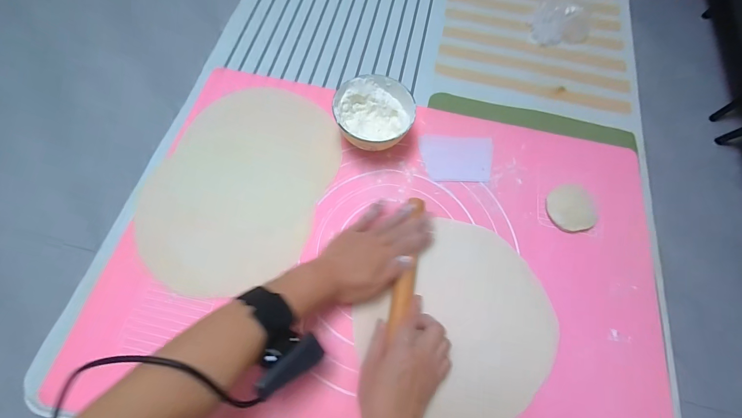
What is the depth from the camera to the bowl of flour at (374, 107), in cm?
49.3
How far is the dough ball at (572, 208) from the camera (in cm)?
48.5
